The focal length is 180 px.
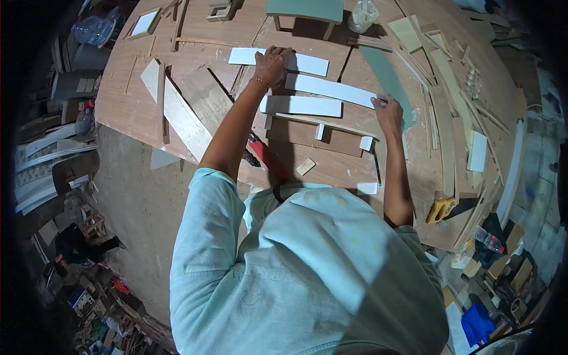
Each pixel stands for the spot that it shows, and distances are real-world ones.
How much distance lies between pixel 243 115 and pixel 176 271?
267 mm

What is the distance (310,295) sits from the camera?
6.52 inches

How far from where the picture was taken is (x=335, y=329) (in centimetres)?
13.3

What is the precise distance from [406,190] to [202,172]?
387 millimetres

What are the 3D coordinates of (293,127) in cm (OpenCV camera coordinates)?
(-0.2, -13.9, 43.5)

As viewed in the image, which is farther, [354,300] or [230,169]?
[230,169]

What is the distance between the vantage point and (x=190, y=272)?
0.15m

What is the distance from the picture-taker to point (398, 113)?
0.34 meters

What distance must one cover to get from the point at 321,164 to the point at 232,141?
26.4 cm

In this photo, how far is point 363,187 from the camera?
1.614 feet

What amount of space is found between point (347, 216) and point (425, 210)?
445mm

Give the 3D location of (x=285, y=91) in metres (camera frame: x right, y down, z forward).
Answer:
(-0.021, -0.235, 0.424)

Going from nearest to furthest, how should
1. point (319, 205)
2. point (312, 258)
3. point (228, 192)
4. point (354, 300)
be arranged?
point (354, 300)
point (312, 258)
point (228, 192)
point (319, 205)

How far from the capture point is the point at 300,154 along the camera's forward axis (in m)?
0.47

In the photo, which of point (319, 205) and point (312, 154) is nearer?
point (319, 205)

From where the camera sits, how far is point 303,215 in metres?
0.28

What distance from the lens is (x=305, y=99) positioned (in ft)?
1.38

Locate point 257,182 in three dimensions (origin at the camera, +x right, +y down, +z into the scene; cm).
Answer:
(-10.0, -0.4, 49.3)

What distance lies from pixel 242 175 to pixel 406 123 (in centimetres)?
50.4

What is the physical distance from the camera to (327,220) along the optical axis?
28.8cm

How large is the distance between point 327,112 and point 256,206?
292mm

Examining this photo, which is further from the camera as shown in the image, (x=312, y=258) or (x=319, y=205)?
(x=319, y=205)

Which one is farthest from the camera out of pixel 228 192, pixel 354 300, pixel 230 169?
pixel 230 169
